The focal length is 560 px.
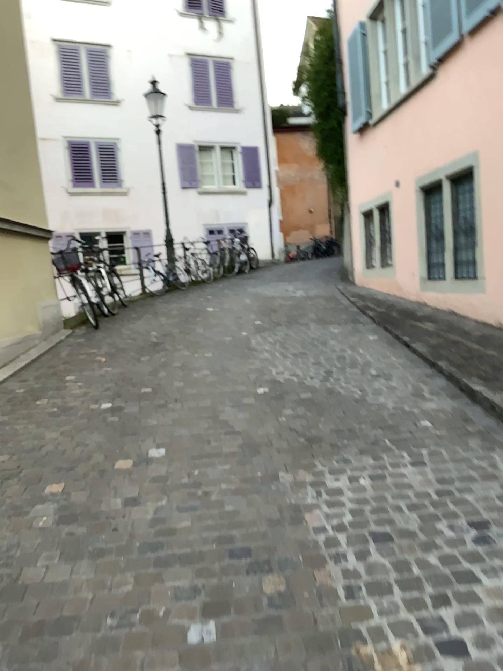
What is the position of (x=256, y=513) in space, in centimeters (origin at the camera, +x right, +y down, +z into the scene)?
(3, 83, 252)

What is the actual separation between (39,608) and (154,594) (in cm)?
40

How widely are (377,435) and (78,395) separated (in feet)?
7.57

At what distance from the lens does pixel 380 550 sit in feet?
7.19

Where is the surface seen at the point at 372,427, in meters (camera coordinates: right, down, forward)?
(0.74, 0.60, 3.42)

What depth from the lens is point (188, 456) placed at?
124 inches

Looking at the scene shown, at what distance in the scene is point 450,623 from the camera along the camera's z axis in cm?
180

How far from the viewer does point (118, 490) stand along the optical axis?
279cm

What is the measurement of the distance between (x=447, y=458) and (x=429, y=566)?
937mm

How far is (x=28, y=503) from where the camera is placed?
2.71m

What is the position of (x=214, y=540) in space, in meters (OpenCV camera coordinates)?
(-0.15, 0.88, 2.33)

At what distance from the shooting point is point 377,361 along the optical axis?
15.5 ft

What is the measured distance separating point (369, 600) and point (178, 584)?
69 cm

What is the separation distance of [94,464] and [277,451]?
102 cm

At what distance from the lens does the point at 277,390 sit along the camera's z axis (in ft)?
13.9

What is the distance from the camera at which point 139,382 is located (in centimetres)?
459

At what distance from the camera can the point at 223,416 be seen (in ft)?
12.3

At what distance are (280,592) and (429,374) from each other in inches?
110
